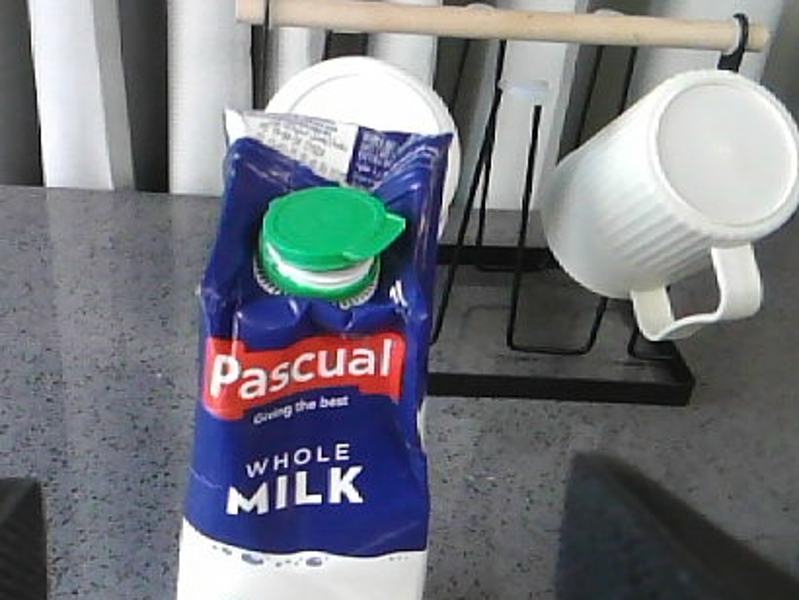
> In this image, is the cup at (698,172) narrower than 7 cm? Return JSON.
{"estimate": false}
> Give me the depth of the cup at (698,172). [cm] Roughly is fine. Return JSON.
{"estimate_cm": 39}
